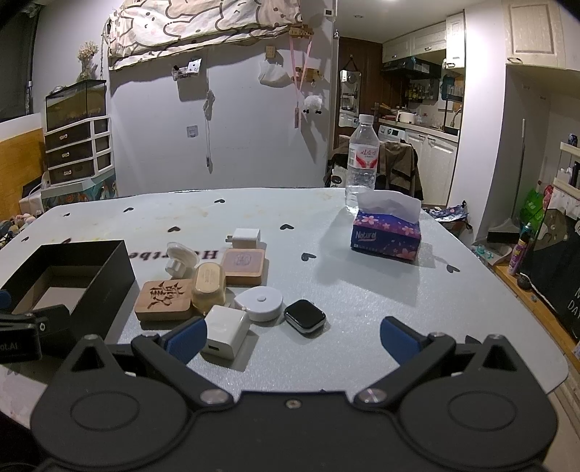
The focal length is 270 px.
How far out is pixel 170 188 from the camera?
4.035ft

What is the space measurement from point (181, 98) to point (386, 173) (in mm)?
1025

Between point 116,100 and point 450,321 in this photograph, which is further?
point 116,100

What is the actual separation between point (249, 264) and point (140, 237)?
0.26 meters

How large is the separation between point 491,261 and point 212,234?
1592mm

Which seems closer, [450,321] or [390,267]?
[450,321]

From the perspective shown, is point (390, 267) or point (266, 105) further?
point (266, 105)

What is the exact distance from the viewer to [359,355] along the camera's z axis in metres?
0.26

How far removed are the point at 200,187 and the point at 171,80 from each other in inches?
22.04

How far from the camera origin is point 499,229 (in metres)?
1.32

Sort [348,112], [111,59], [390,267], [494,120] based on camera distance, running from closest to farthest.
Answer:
[390,267], [111,59], [494,120], [348,112]

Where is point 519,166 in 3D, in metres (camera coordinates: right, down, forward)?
(1.391, -0.534, 1.193)

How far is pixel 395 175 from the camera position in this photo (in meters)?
1.20

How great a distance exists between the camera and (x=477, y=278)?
37.8 centimetres

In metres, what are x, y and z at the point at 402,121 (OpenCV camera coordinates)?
(1.081, -1.323, 2.363)

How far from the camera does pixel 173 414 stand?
46mm

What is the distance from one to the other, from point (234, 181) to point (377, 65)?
269.7 centimetres

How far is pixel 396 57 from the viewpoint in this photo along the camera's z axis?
2.25m

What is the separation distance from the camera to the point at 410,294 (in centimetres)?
35.0

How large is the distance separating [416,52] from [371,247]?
260.9 cm

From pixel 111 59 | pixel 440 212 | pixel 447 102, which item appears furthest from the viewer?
pixel 447 102

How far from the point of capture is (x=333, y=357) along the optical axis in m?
0.26

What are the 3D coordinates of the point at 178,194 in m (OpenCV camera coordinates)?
(-0.328, -0.159, 0.691)
